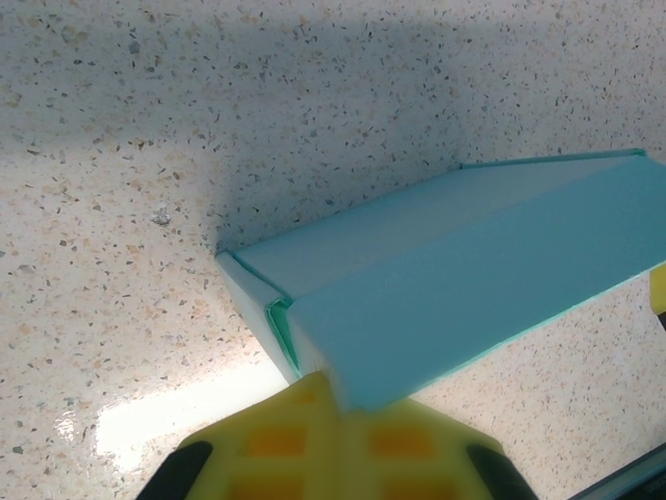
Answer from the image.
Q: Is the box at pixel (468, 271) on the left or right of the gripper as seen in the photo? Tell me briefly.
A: Should be right.
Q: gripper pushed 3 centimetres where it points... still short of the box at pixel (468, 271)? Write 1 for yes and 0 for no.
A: 0
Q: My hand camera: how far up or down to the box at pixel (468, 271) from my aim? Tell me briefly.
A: Nudge it 2.4 centimetres up.
